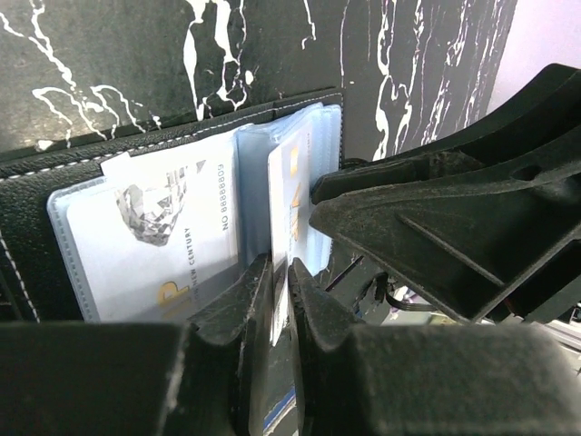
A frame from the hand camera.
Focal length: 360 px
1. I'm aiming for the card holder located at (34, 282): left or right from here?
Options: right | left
left
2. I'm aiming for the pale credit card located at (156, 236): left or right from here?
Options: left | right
left
